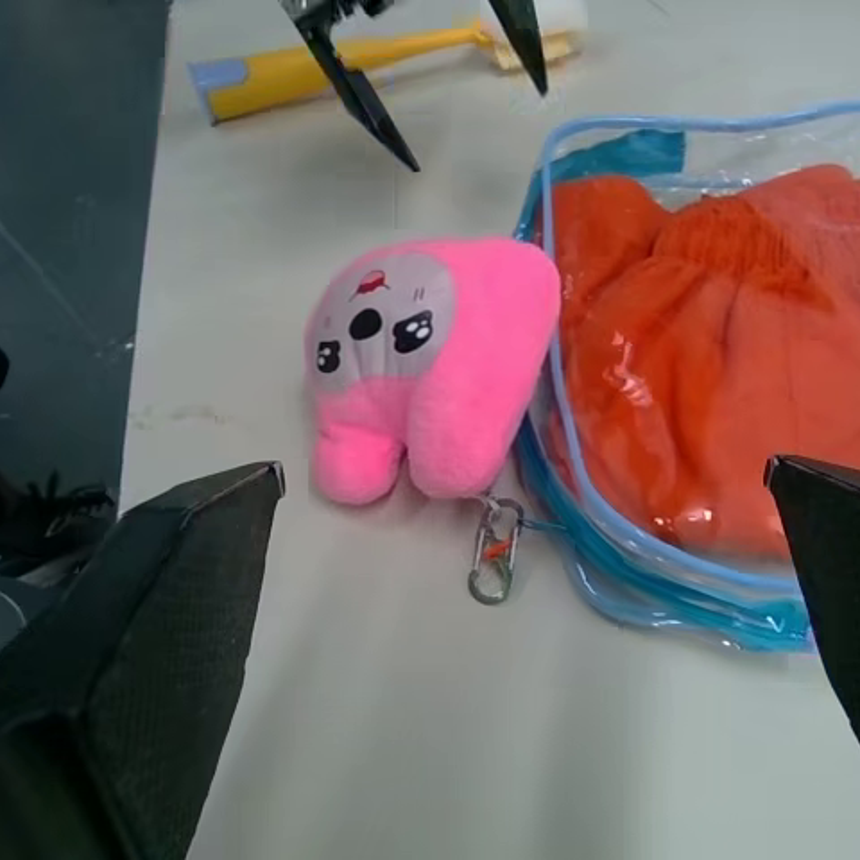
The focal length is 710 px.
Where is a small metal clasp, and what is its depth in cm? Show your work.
Pixel: (493, 549)
Opposite edges: (486, 602), (505, 498)
Size in pixels = sqrt((505 - 486)^2 + (602 - 498)^2) = 106 px
Real size: about 3.5 cm
Distance from the camera = focal length * real size / size in pixels = 710 * 3.5 / 106 = 23.4 cm
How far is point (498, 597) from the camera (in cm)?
21.5
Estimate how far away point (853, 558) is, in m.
0.080
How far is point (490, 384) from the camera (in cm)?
21.3
